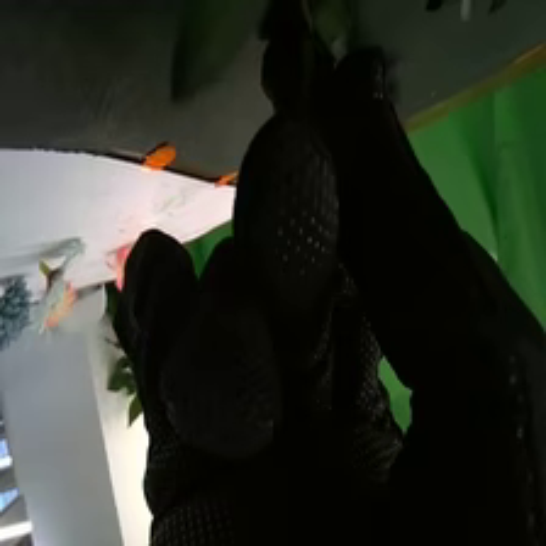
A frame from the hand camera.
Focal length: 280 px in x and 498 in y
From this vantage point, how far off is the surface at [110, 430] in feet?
Approximately 9.2 ft
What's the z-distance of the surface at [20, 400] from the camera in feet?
Approximately 9.3 ft
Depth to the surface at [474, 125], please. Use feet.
Approximately 3.7 ft
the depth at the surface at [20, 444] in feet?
Approximately 9.4 ft
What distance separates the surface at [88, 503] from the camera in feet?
Approximately 9.2 ft
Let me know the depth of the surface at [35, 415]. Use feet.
Approximately 9.3 ft
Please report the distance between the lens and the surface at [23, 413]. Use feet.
Approximately 9.3 ft
